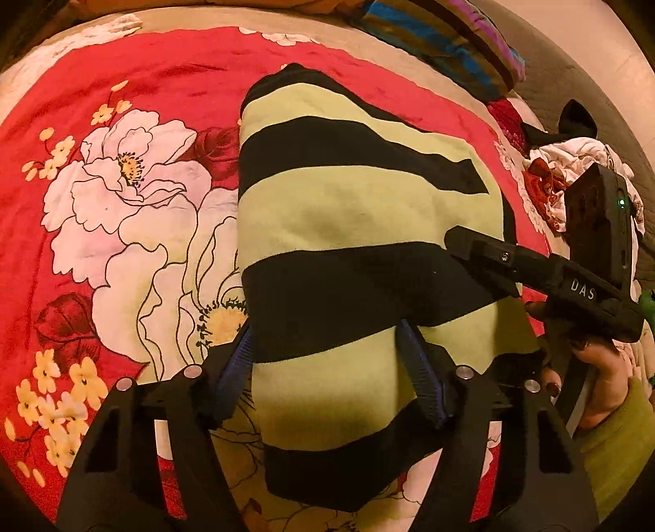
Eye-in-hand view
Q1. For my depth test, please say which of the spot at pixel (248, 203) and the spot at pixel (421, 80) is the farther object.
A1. the spot at pixel (421, 80)

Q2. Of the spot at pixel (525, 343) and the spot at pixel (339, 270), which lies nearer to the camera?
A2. the spot at pixel (339, 270)

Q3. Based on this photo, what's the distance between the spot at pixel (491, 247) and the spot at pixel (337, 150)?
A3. approximately 3.7 inches

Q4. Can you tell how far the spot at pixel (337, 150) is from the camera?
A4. approximately 4.3 inches

